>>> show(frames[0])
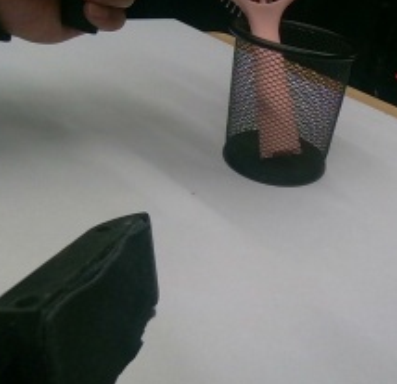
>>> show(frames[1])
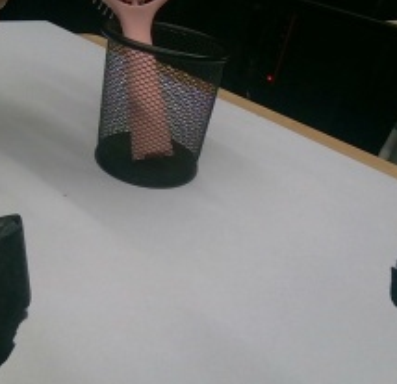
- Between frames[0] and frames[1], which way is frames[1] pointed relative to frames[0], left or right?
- right
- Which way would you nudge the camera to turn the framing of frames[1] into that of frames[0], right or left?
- left
